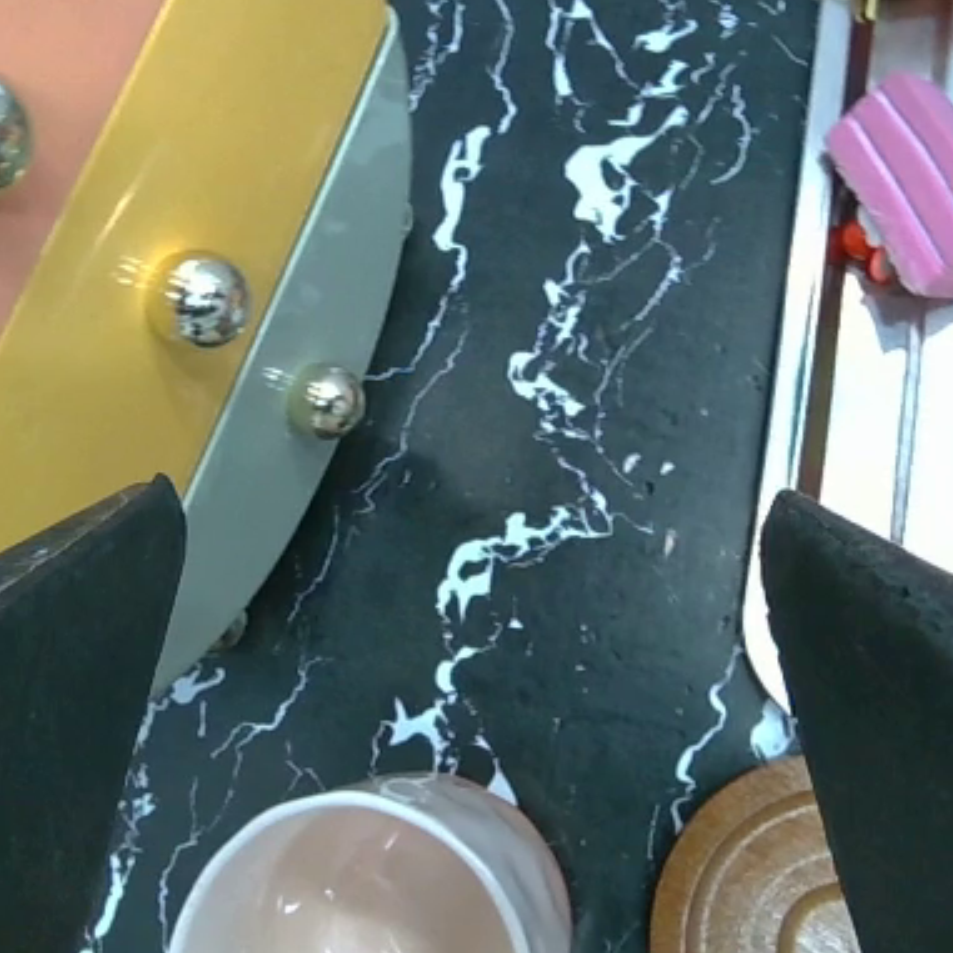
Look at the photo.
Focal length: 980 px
The pink cup is fixed in place; which horizontal direction should the tray located at (886, 428) be shifted to reach it?
a: right b: left

b

Against the pink cup, is the pink sweet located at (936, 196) down or up in the picture?
a: up b: down

a

Relative to the tray located at (886, 428), is the pink sweet up or down in the image?
a: up b: down

a

The pink cup stays put; if you carried the pink sweet there, would you move it right or left across the image?
a: right b: left

b

